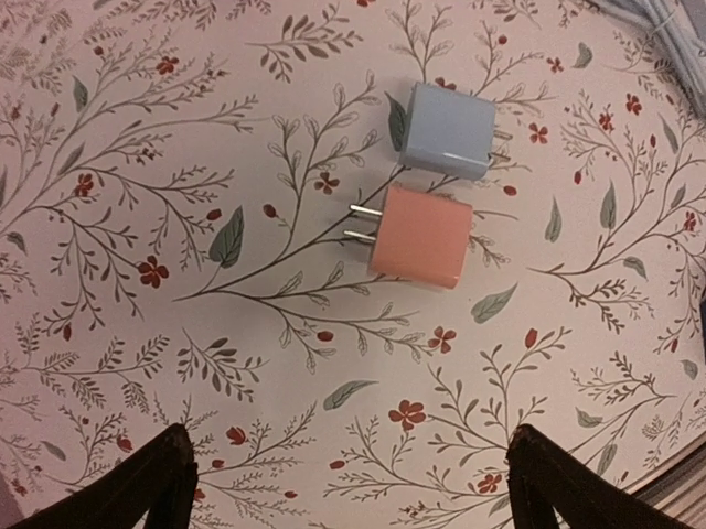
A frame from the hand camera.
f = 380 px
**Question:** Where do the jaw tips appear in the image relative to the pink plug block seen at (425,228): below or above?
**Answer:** Below

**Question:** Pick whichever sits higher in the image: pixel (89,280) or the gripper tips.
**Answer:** Pixel (89,280)

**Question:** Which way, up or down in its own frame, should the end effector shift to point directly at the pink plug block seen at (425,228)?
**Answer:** Up

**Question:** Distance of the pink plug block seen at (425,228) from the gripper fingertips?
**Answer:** About 106 millimeters

